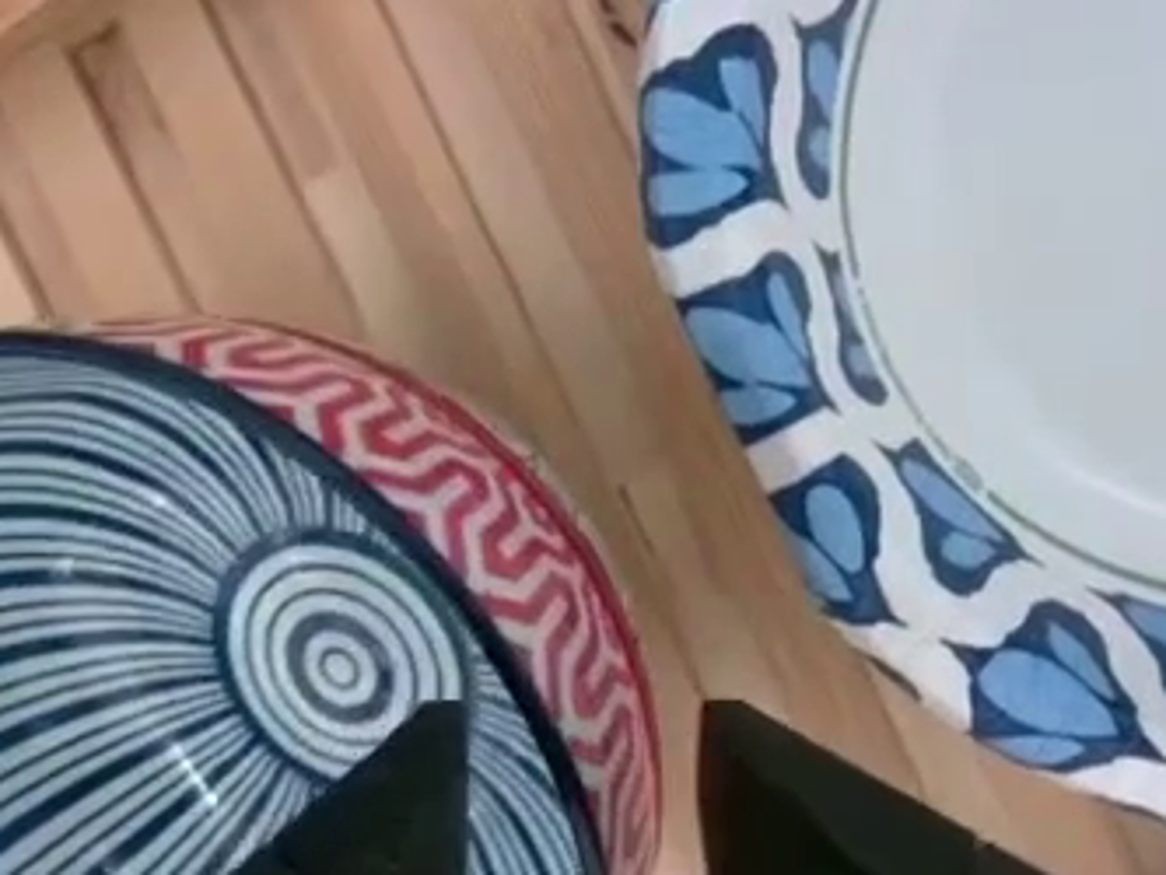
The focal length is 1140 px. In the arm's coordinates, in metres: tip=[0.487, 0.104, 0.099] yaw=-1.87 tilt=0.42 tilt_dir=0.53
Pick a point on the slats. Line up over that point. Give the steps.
Slats: pixel (225, 127)
Going straight down, the gripper lands at: (696, 644)
Gap right in the picture ~ -0.076 m
Gap up in the picture ~ 0.086 m
Picture right, in the arm's axes = (cos(yaw), sin(yaw)) = (cos(-1.87), sin(-1.87)) = (-0.295, -0.956)
Picture up, in the arm's axes = (-sin(yaw), cos(yaw)) = (0.956, -0.295)
Move = gap right * picture right + gap up * picture up = -0.076 * (-0.295, -0.956) + 0.086 * (0.956, -0.295) = (0.105, 0.047) m
New position = tip + move = (0.487, 0.104) + (0.105, 0.047) = (0.592, 0.151) m
Distance to move = sqrt(0.105**2 + 0.047**2) = 0.115 m
Lined up already (within 0.02 m)? 0.115 >= 0.02, so no
